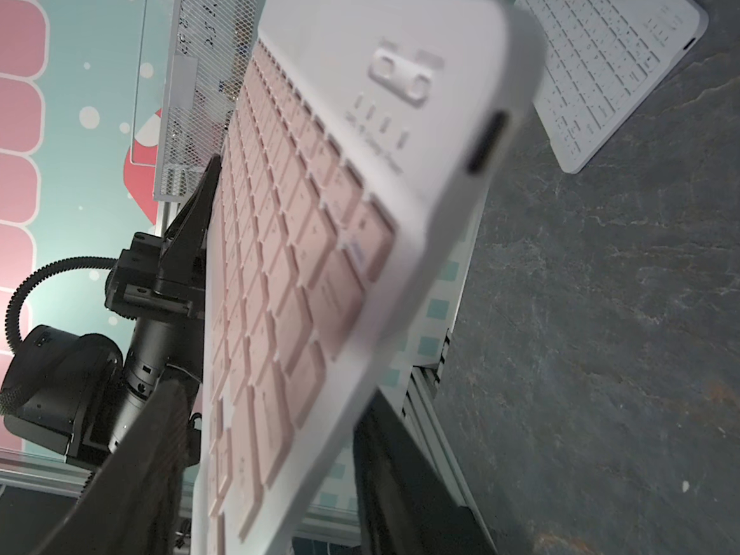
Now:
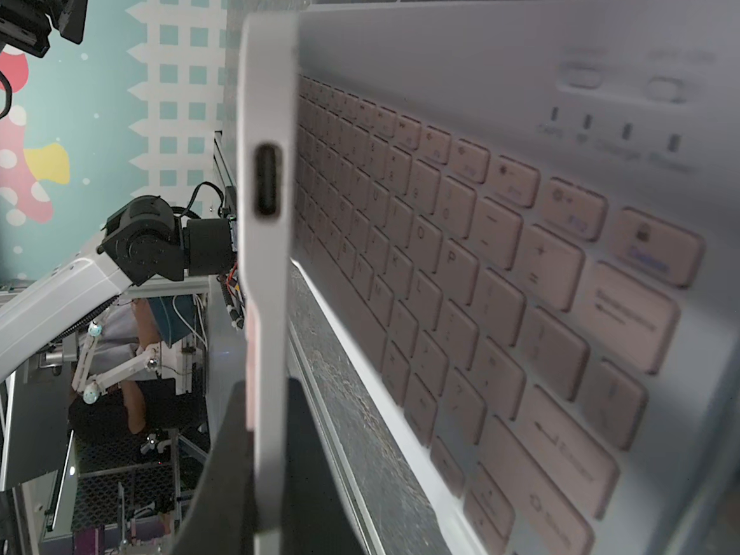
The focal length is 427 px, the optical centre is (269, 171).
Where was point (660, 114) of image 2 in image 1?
moved
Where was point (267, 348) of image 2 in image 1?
moved
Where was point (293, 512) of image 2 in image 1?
on the gripper
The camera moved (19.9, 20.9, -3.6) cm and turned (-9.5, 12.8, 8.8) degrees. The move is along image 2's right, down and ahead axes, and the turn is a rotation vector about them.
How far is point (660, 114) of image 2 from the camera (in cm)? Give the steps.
In image 1: it moved, so can't triangulate
Depth by eye ≈ 8.2 cm
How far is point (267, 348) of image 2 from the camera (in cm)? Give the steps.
In image 1: it moved, so can't triangulate
Depth by eye ≈ 6.2 cm
